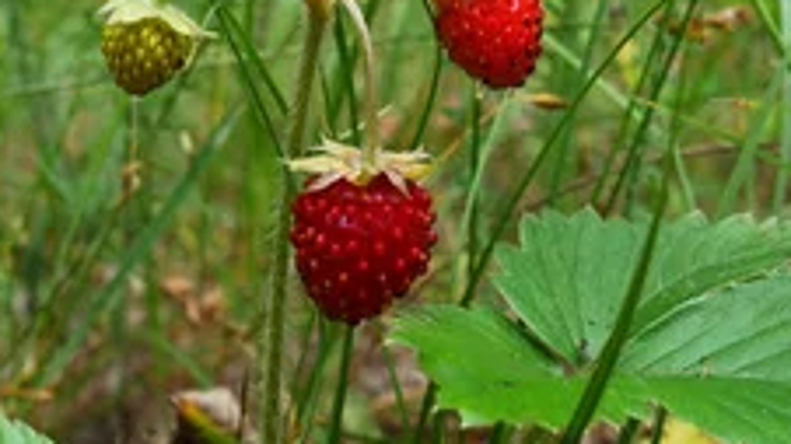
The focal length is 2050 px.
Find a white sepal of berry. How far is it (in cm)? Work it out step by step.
Location: (362, 166)
Edge pixels: (288, 162), (428, 166)
Apparent size = √((428 − 288)² + (166 − 162)²) = 140 px
Actual size ≈ 1.2 cm
Distance from the camera = focal length × actual size / apparent size = 2050 × 1.2 / 140 = 17.6 cm
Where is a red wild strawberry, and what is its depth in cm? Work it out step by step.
Location: (362, 228)
Edge pixels: (355, 323), (365, 155)
Apparent size = √((365 − 355)² + (323 − 155)²) = 168 px
Actual size ≈ 1.4 cm
Distance from the camera = focal length × actual size / apparent size = 2050 × 1.4 / 168 = 17.1 cm
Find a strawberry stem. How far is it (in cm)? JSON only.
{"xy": [369, 75], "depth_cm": 16.5}
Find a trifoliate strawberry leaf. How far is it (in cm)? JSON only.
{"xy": [712, 351], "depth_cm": 18.7}
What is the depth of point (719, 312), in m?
0.190
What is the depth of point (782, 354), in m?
0.185
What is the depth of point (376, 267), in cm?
16.8
